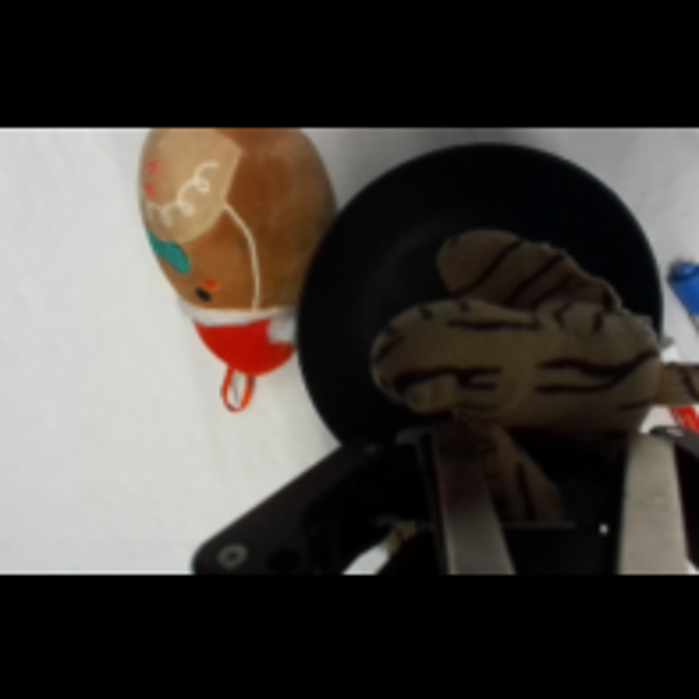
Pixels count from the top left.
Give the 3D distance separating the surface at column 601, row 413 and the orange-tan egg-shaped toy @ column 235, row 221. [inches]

approximately 6.4 in

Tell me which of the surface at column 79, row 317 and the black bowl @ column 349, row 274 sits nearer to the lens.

the black bowl @ column 349, row 274

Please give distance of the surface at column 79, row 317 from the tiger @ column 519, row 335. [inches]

approximately 11.3 in

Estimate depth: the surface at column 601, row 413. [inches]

approximately 4.3 in

